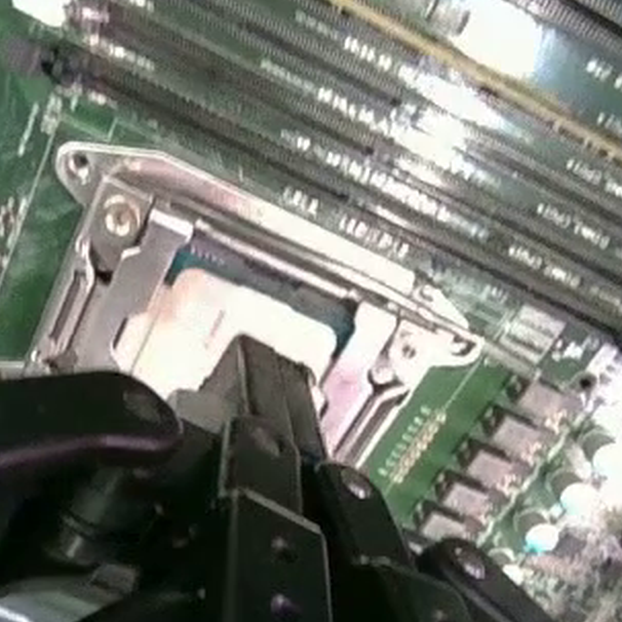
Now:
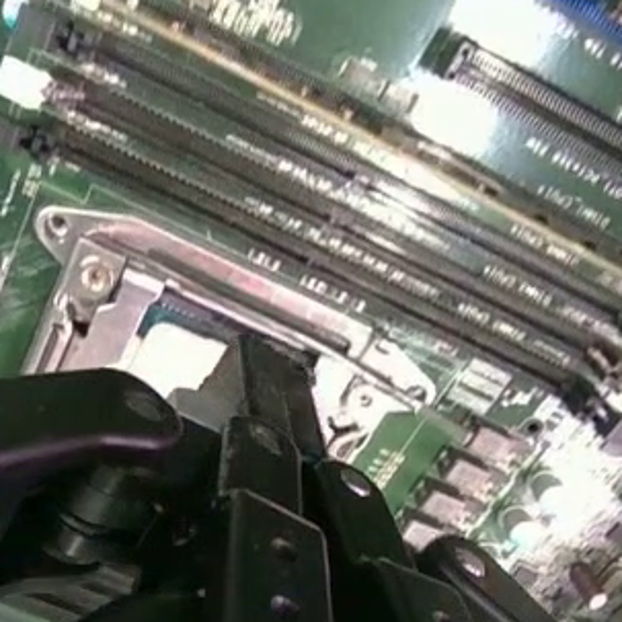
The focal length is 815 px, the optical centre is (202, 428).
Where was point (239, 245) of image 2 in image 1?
[273, 183]
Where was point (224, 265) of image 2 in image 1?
[258, 206]
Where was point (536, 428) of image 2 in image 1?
[589, 382]
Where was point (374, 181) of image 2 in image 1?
[421, 110]
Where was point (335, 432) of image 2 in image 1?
[375, 388]
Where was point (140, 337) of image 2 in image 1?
[167, 285]
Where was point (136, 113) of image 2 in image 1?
[164, 38]
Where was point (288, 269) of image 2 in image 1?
[326, 210]
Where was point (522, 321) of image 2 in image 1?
[577, 263]
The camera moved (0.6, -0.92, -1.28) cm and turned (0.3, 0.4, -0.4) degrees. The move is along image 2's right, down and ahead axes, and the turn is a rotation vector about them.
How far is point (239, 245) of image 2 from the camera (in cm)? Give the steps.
Same point in image 1: (273, 183)
Lens distortion: small
Corrected for the turn = (273, 183) rotated by (-0.3, -0.4, 0.4) degrees = (269, 188)
Disparity in y = 188 - 245 = -57 px
Pixels from centre = 188 - 428 = -240 px
Depth = (focal length * move down - pixels from centre * move ahead) / disparity = (815 * (-0.92) - (-240) * (-1.28)) / (-57) = (-749.8 - 307.2) / (-57) = -1057 / (-57) = 18.5 cm
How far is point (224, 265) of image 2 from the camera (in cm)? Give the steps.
Same point in image 1: (258, 206)
Lens distortion: small
Corrected for the turn = (258, 206) rotated by (-0.3, -0.4, 0.4) degrees = (254, 211)
Disparity in y = 211 - 265 = -54 px
Pixels from centre = 211 - 428 = -217 px
Depth = (focal length * move down - pixels from centre * move ahead) / disparity = (815 * (-0.92) - (-217) * (-1.28)) / (-54) = (-749.8 - 277.76) / (-54) = -1027.56 / (-54) = 19.0 cm
